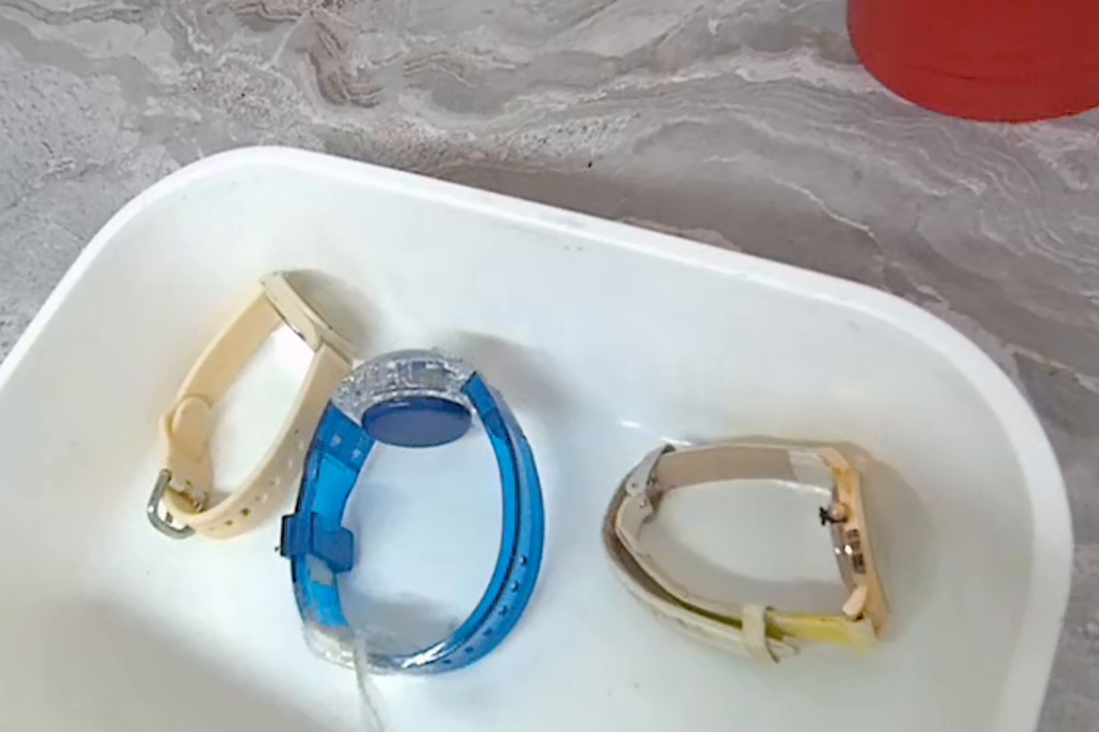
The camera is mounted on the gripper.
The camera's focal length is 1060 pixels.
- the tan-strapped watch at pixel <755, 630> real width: 6 centimeters
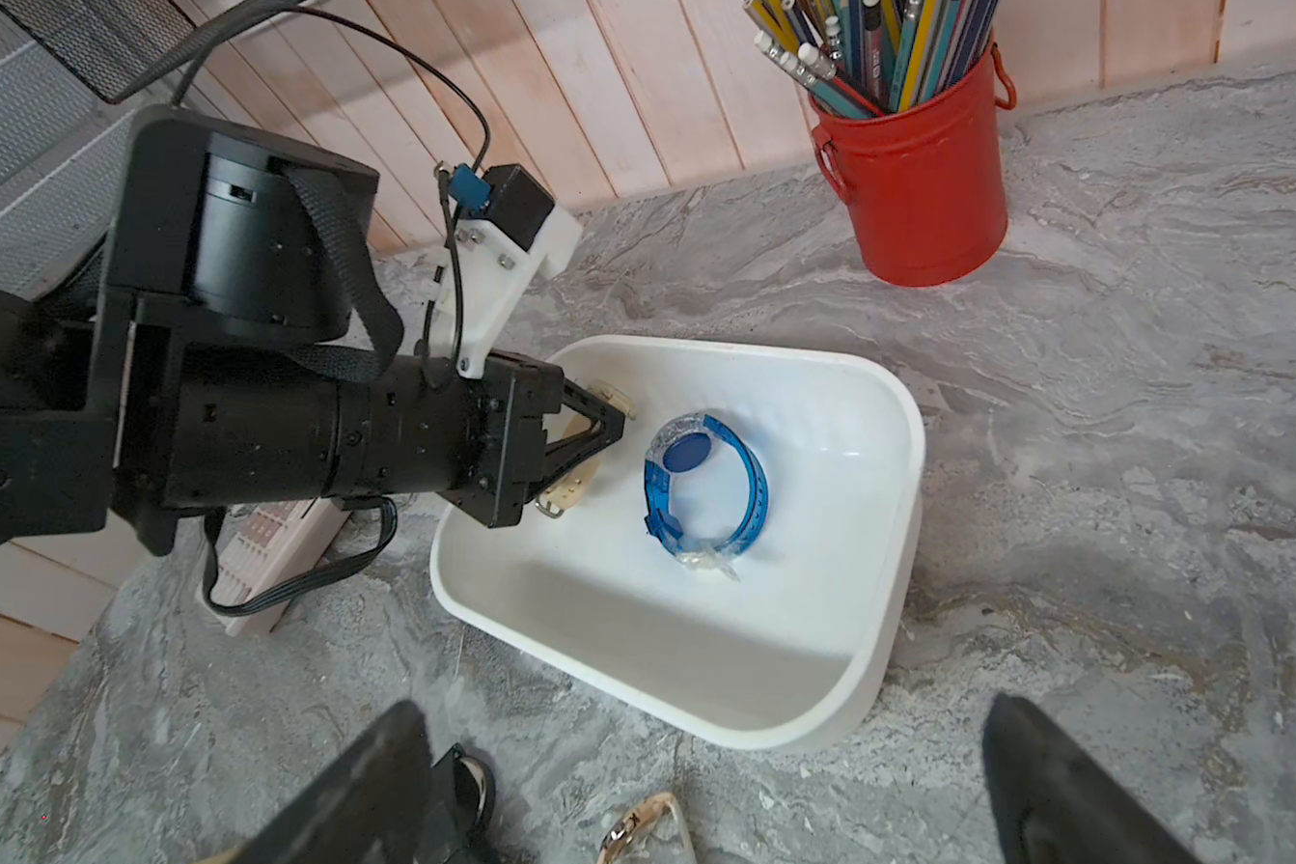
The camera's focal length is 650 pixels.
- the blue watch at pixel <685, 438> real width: 8 centimeters
